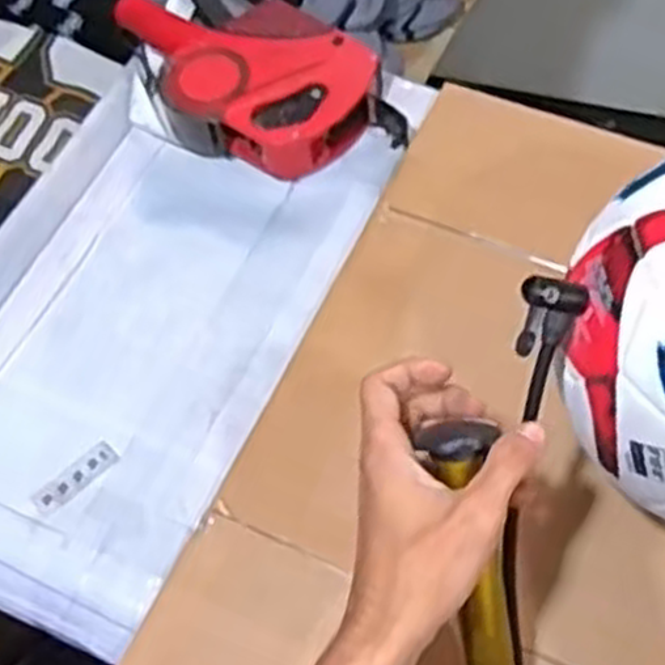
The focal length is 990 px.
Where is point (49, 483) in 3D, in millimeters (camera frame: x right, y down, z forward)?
(-186, 100, 668)

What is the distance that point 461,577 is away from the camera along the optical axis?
45.4cm

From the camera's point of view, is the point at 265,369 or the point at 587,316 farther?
the point at 265,369

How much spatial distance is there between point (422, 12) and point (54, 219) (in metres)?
0.413

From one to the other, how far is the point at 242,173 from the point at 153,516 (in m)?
0.278

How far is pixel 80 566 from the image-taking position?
63.7 centimetres

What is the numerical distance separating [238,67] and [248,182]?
0.086 meters

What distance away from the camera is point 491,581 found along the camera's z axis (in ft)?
1.644

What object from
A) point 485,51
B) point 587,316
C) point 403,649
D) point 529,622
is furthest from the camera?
point 485,51

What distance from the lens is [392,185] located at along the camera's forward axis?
736mm

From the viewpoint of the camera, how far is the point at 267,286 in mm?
730

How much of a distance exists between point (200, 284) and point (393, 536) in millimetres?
329

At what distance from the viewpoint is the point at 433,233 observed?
0.700 m

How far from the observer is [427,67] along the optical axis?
3.196 feet

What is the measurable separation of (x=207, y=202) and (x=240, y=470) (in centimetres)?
22.7

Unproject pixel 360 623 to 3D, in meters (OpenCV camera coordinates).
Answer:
(0.013, 0.136, 0.458)

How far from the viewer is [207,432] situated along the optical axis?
2.233 ft

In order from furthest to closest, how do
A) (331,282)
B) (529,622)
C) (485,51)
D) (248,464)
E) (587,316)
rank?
(485,51), (331,282), (248,464), (529,622), (587,316)

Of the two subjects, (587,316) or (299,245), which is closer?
(587,316)

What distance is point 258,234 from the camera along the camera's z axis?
75.2 centimetres

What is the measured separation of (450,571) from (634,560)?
0.628 ft

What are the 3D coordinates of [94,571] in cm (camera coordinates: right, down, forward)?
(-14.9, 15.1, 63.3)

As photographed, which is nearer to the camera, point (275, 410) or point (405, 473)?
point (405, 473)
